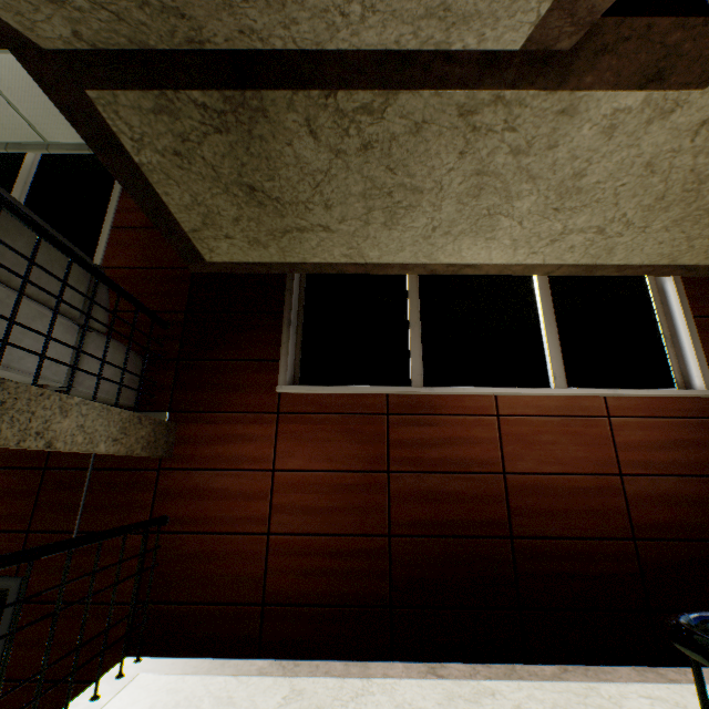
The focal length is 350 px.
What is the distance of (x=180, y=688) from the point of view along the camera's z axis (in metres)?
2.31

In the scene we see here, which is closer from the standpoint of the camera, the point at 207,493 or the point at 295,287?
the point at 207,493

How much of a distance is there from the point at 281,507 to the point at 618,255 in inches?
150

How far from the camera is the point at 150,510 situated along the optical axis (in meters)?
3.00

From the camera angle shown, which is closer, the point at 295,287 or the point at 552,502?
the point at 552,502

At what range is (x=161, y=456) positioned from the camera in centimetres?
295

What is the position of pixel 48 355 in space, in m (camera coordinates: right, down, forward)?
(-1.96, 0.00, 2.27)

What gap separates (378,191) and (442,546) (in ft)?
9.31

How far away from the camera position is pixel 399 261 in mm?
3465

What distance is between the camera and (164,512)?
2994mm

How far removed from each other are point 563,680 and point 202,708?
2.38 metres

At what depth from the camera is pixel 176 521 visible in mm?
2973

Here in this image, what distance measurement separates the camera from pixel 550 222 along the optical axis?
289cm

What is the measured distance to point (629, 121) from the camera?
2.05m

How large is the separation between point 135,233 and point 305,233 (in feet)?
7.00

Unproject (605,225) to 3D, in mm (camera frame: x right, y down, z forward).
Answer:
(2065, -1062, 2918)

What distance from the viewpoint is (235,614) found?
2766 mm

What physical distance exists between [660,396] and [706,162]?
1.95m

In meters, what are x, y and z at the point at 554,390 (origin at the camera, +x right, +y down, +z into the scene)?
(1.80, 0.32, 3.19)

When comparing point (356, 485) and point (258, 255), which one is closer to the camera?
point (356, 485)

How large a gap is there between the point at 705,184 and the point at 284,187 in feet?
9.76
